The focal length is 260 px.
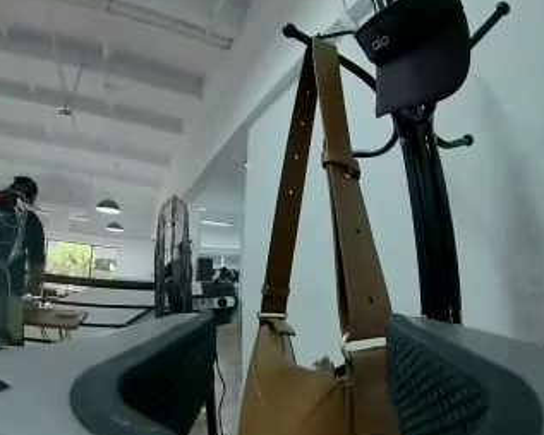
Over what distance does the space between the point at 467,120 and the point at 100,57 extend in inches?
156.82

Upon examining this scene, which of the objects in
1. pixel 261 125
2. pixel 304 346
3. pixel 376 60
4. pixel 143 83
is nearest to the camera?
pixel 376 60

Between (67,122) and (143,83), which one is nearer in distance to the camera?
(143,83)

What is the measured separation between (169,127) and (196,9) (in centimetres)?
227.3

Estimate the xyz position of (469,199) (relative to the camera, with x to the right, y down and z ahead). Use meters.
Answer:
(0.448, -0.032, 0.497)

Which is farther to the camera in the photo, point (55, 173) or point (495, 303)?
point (55, 173)

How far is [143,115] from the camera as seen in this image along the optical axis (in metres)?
3.786

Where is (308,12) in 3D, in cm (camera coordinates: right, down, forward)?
(18.4, -112.1, 115.4)

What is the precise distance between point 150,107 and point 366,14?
3803 mm

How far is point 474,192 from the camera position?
0.487 meters

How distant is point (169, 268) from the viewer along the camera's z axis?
0.872 meters

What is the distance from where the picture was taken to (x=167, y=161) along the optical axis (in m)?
4.820

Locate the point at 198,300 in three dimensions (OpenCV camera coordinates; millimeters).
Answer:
(-264, 300, 908)

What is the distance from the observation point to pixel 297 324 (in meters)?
1.031

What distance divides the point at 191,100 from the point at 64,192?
3.610 metres

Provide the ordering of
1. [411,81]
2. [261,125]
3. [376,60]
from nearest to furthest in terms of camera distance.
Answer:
[411,81] < [376,60] < [261,125]

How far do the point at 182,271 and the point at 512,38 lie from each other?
1179mm

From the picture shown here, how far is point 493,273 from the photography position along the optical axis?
43.4 cm

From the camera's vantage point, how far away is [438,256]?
291 millimetres

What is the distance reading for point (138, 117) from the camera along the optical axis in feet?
12.326

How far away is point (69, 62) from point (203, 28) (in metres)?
1.927

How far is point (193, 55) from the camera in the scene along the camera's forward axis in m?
2.834
